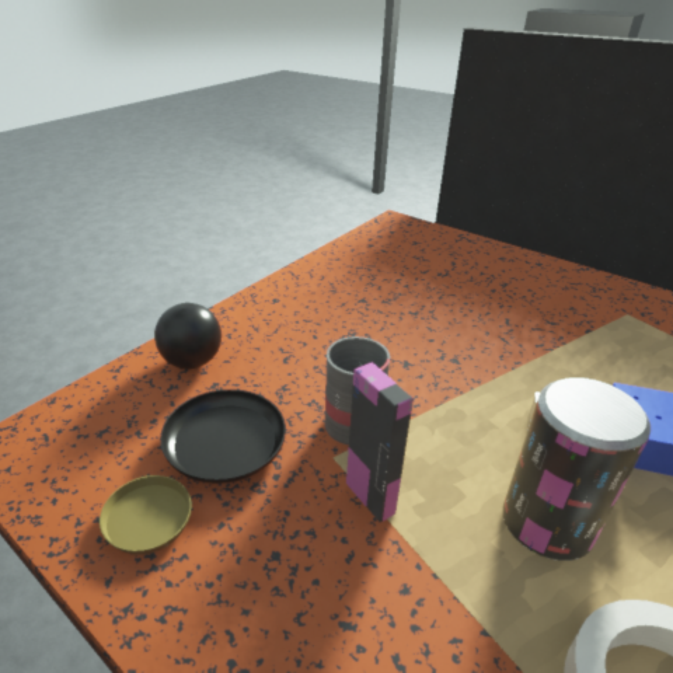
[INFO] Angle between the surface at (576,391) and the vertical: 90°
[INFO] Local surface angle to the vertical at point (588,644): 90°
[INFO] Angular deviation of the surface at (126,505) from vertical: 89°
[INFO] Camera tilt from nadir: 55°
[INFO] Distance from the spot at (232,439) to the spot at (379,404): 0.174 m
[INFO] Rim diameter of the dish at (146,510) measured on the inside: 0.068 m
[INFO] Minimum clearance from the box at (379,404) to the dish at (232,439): 0.060 m
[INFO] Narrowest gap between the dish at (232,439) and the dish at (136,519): 0.006 m
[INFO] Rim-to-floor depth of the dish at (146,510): 0.008 m
